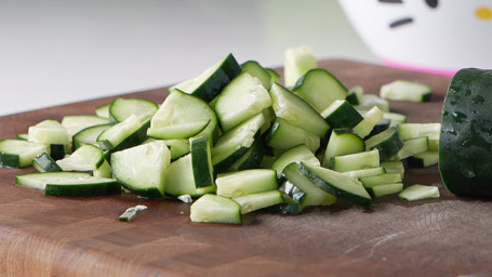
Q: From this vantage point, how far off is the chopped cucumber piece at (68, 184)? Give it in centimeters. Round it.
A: 87
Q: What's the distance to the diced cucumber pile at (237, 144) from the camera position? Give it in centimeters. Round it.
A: 88
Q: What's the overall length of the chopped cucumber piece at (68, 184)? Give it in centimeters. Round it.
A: 4
